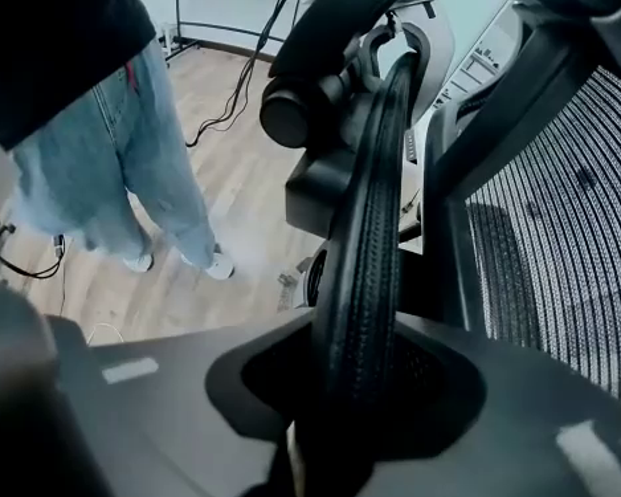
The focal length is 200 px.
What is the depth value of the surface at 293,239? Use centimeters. Approximately 111.3 cm
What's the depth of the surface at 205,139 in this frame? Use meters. Approximately 1.188 m
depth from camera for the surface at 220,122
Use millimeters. Approximately 1253 mm
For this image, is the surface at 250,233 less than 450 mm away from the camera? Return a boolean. False
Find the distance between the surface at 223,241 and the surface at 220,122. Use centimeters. Approximately 90.4 cm
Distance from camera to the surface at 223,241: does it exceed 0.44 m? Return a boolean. True
